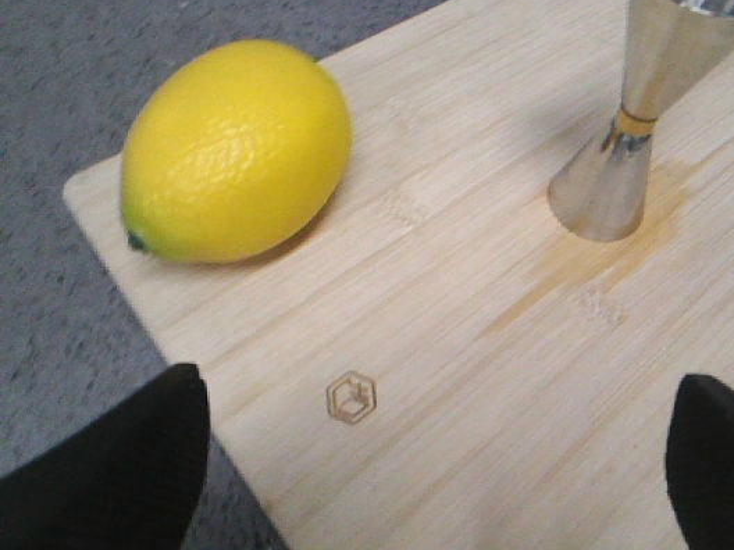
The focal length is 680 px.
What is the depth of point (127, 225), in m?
0.216
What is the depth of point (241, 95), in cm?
21.6
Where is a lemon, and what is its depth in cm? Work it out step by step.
Pixel: (237, 149)
Opposite edges: (124, 151), (349, 151)
Size in pixels = 349 − 124 = 225 px
Real size ≈ 7.2 cm
Distance from the camera = focal length × real size ÷ size in pixels = 680 × 7.2 ÷ 225 = 21.8 cm
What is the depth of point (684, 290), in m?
0.267
